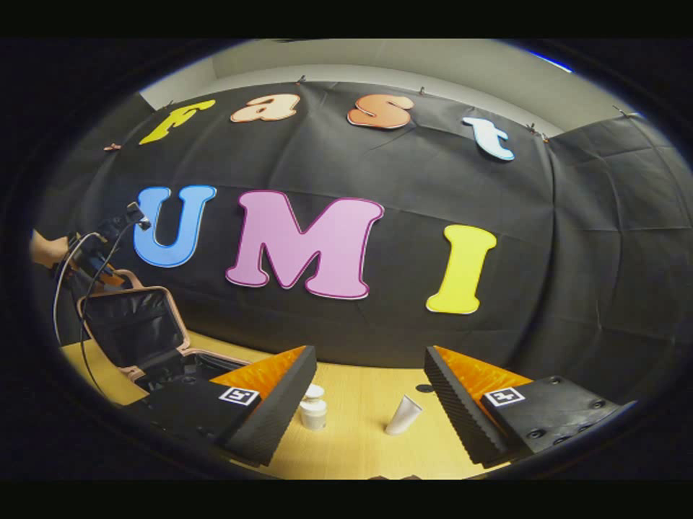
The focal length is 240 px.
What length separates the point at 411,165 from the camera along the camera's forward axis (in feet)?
1.952

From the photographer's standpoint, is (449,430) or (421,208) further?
(421,208)

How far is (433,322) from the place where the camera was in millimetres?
555

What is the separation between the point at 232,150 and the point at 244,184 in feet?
0.572

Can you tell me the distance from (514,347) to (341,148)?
0.914 meters

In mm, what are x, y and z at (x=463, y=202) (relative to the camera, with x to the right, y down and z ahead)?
(331, -189, 579)

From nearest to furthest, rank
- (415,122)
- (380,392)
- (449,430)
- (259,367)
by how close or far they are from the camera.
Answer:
(259,367), (449,430), (380,392), (415,122)

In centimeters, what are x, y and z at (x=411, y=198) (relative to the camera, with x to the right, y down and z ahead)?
(17.1, -18.7, 57.4)

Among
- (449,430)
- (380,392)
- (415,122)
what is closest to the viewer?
(449,430)

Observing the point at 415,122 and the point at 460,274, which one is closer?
the point at 460,274

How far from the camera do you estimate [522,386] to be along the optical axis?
59mm

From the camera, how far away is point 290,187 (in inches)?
22.34

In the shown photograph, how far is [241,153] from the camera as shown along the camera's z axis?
1.896 feet

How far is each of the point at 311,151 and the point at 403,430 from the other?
32.11 inches

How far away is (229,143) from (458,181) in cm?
73.9

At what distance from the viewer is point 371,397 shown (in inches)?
19.56

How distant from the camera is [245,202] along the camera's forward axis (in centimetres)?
55.4

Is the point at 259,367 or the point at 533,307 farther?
the point at 533,307

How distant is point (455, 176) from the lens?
23.42 inches

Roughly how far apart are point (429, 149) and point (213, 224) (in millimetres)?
685

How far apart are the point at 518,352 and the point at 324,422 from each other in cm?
67.0

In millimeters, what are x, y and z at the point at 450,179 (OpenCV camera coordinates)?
(303, -273, 592)

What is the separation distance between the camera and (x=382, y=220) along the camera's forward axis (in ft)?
1.837
